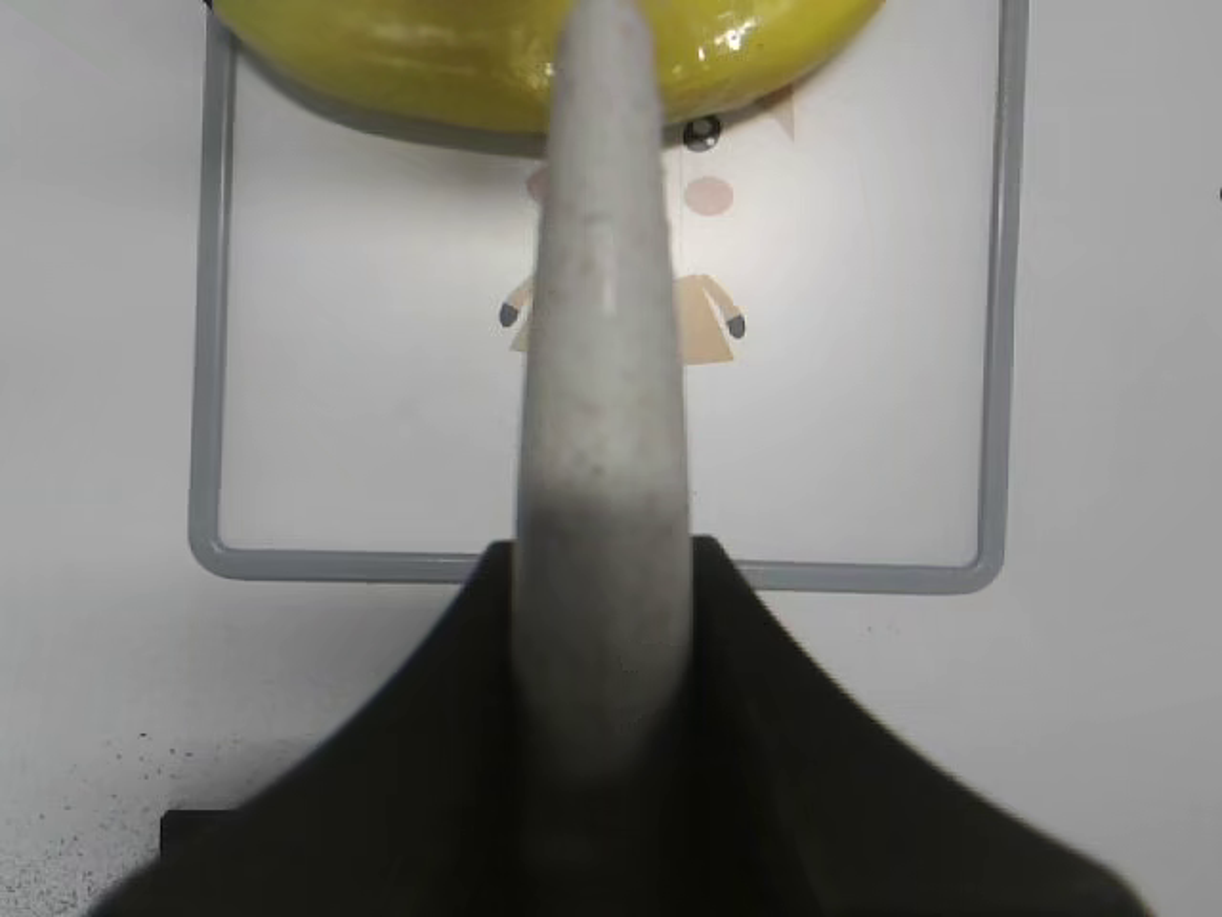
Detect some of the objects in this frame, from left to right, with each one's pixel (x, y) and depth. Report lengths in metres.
1. white cutting board: [375, 377]; 0.256 m
2. yellow banana: [474, 63]; 0.227 m

